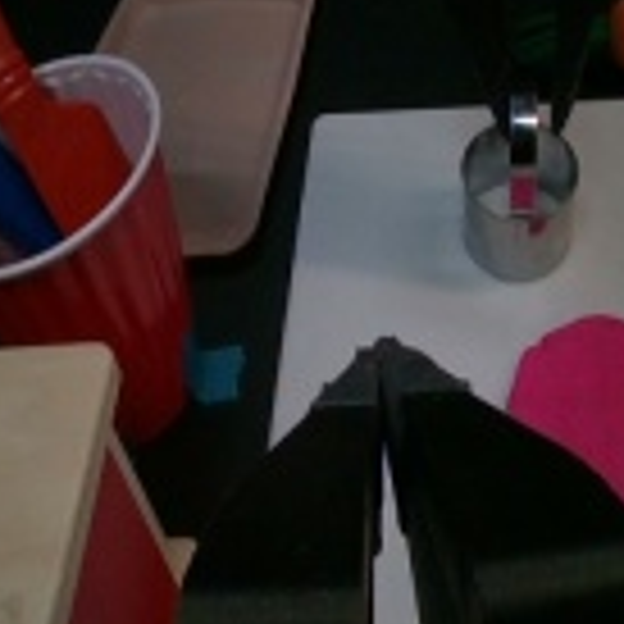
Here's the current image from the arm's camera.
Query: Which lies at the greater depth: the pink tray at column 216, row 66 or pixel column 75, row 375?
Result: pink tray at column 216, row 66
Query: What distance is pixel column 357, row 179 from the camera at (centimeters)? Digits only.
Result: 37.5
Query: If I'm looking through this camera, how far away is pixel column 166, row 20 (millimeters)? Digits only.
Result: 489
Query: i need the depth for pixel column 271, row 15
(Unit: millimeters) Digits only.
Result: 469
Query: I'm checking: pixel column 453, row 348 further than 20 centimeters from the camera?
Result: Yes
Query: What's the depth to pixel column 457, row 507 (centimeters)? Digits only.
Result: 8.4
